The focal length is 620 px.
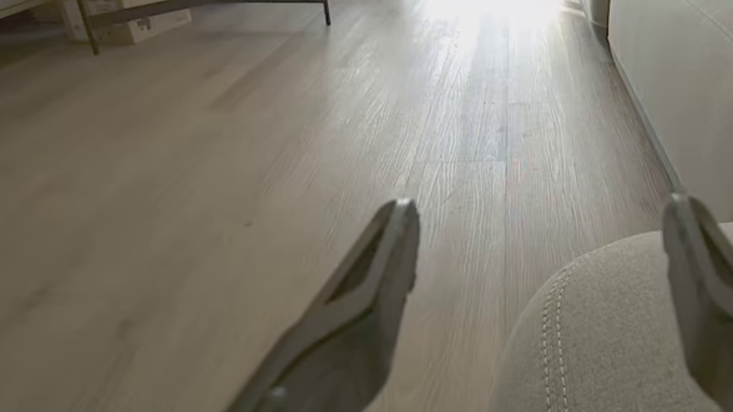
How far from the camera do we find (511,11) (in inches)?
89.02

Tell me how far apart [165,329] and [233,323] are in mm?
90

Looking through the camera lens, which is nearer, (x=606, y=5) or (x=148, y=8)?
(x=606, y=5)

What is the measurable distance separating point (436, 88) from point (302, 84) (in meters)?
0.381

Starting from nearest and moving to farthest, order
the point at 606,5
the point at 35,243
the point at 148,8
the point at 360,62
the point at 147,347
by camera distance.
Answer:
the point at 147,347 → the point at 35,243 → the point at 606,5 → the point at 360,62 → the point at 148,8

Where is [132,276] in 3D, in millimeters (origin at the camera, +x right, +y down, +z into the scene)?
(-334, 99, 1068)

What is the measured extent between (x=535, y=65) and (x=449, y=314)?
1034 mm

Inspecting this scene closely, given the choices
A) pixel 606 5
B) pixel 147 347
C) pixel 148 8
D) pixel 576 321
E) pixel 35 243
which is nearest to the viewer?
pixel 576 321

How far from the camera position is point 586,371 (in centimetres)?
28.6

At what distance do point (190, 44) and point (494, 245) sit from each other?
1614 mm

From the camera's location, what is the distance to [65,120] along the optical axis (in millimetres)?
1736

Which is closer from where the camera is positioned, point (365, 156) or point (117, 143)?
point (365, 156)

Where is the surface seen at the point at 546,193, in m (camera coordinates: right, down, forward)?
(0.313, -0.016, 1.075)

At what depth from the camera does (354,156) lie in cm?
132.3

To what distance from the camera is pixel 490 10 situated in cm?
229.3

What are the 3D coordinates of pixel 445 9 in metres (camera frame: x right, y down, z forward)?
(0.293, -0.760, 2.362)

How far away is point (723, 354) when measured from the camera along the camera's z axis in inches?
3.01

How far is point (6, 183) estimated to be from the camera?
1435 mm

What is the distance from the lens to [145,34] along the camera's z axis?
93.07 inches

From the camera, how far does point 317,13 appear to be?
2.508m

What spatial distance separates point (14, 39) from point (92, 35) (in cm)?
54.9

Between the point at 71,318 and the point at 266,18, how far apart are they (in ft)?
5.668

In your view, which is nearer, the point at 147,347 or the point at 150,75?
the point at 147,347
